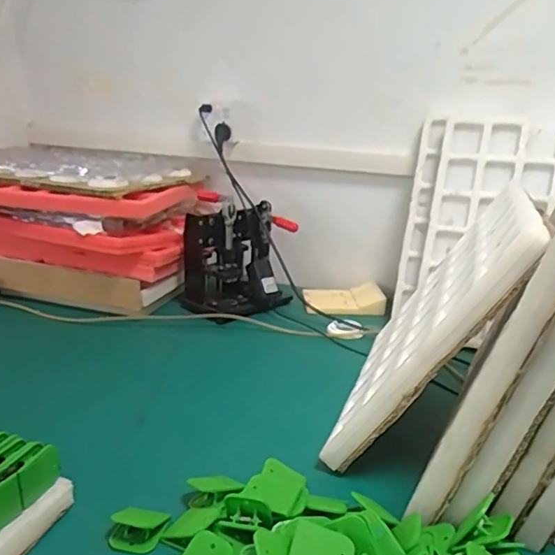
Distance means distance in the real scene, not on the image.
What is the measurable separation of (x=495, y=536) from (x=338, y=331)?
59.9 cm

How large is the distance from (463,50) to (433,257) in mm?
396

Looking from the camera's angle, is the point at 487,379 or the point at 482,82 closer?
the point at 487,379

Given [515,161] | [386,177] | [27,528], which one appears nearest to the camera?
[27,528]

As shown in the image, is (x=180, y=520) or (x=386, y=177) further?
(x=386, y=177)

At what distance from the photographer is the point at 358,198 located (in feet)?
4.008

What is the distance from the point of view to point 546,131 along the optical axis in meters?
1.009

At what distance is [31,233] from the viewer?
3.541 feet

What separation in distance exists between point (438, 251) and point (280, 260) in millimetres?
356

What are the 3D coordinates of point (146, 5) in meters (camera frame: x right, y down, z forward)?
(-0.270, -0.557, 1.252)

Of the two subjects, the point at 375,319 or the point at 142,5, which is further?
the point at 142,5

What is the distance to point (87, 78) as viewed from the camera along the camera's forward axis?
133.9 centimetres

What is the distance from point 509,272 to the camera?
523 mm

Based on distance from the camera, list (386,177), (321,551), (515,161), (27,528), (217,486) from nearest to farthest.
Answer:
(321,551), (27,528), (217,486), (515,161), (386,177)

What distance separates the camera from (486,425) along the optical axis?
1.601 feet

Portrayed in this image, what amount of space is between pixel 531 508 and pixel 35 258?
3.176 feet

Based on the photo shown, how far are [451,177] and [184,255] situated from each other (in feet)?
1.748

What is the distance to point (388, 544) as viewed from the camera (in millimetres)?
490

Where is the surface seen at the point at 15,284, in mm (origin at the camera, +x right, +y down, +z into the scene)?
(-523, 21, 1136)

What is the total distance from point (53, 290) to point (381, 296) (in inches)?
26.70

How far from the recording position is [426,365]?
1.881ft

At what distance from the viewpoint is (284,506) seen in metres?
0.537

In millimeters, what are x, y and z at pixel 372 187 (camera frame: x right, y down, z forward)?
(205, -185, 1213)
